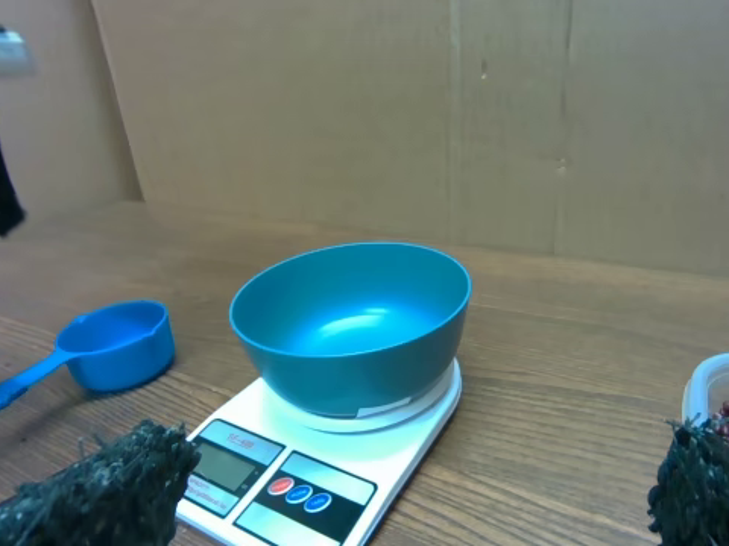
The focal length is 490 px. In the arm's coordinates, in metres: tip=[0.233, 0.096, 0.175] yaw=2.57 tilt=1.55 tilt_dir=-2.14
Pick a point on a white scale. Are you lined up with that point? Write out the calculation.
White scale: at (299, 476)
Where the gripper would land, going straight down: below the picture
Error right in the picture ≈ -0.088 m
Error up in the picture ≈ 0.147 m
Picture right, in the arm's axes = (cos(yaw), sin(yaw)) = (cos(2.57), sin(2.57)) = (-0.841, 0.541)
Picture up, in the arm's axes = (-sin(yaw), cos(yaw)) = (-0.541, -0.841)
Move = error right * picture right + error up * picture up = -0.088 * (-0.841, 0.541) + 0.147 * (-0.541, -0.841) = (-0.006, -0.171) m
New position = tip + move = (0.233, 0.096) + (-0.006, -0.171) = (0.227, -0.075) m
Length of the move = sqrt((-0.006)^2 + (-0.171)^2) = 0.171 m
Lined up (within 0.02 m)? 0.171 >= 0.02, so no
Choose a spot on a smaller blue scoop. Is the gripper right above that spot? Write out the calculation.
Smaller blue scoop: at (140, 348)
Where the gripper would land, going straight down: below the picture
Error right in the picture ≈ -0.251 m
Error up in the picture ≈ 0.269 m
Picture right, in the arm's axes = (cos(yaw), sin(yaw)) = (cos(2.57), sin(2.57)) = (-0.841, 0.541)
Picture up, in the arm's axes = (-sin(yaw), cos(yaw)) = (-0.541, -0.841)
Move = error right * picture right + error up * picture up = -0.251 * (-0.841, 0.541) + 0.269 * (-0.541, -0.841) = (0.066, -0.362) m
New position = tip + move = (0.233, 0.096) + (0.066, -0.362) = (0.299, -0.266) m
Length of the move = sqrt(0.066^2 + (-0.362)^2) = 0.368 m
Lined up (within 0.02 m)? 0.368 >= 0.02, so no
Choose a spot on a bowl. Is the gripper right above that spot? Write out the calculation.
Bowl: at (347, 317)
Where the gripper would land, going straight down: below the picture
Error right in the picture ≈ -0.079 m
Error up in the picture ≈ 0.291 m
Picture right, in the arm's axes = (cos(yaw), sin(yaw)) = (cos(2.57), sin(2.57)) = (-0.841, 0.541)
Picture up, in the arm's axes = (-sin(yaw), cos(yaw)) = (-0.541, -0.841)
Move = error right * picture right + error up * picture up = -0.079 * (-0.841, 0.541) + 0.291 * (-0.541, -0.841) = (-0.091, -0.287) m
New position = tip + move = (0.233, 0.096) + (-0.091, -0.287) = (0.142, -0.191) m
Length of the move = sqrt((-0.091)^2 + (-0.287)^2) = 0.301 m
Lined up (within 0.02 m)? 0.301 >= 0.02, so no
